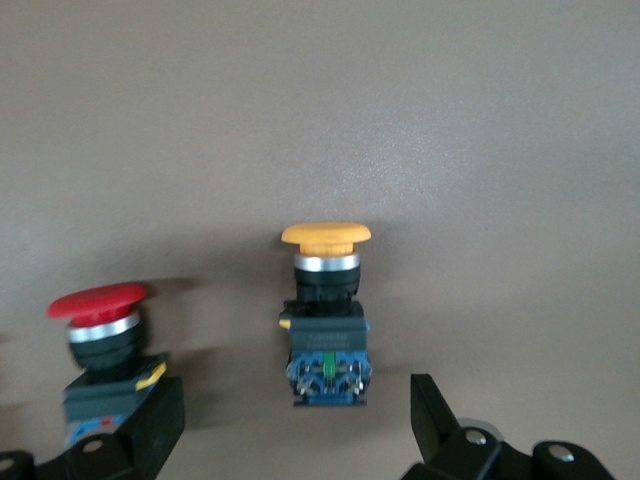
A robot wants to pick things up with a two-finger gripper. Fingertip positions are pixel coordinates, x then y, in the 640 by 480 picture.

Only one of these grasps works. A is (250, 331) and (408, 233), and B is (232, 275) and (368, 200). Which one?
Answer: A

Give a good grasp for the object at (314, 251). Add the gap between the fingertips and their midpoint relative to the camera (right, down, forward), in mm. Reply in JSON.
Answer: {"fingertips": [[258, 309], [384, 307]], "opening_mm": 60, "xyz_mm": [0, 32, 185]}

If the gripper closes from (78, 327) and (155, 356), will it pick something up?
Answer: No

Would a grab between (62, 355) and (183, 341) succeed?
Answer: Yes

